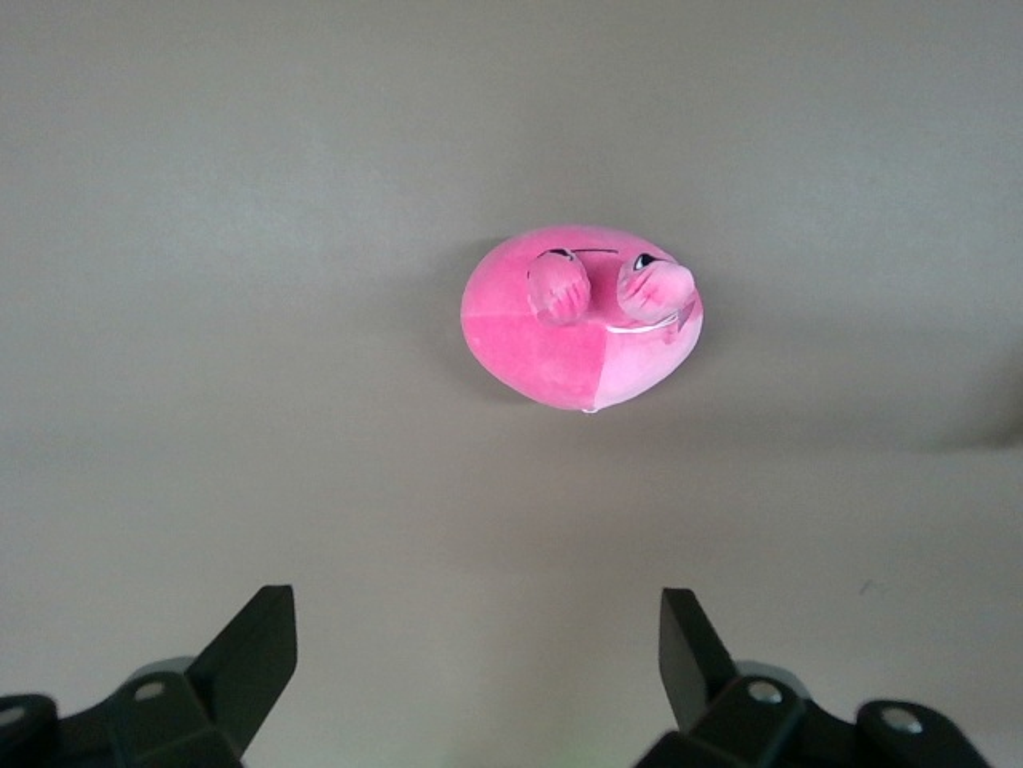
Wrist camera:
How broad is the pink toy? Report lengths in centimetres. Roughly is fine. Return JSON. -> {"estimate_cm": 17}
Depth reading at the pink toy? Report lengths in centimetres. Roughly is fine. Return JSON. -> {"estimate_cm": 40}
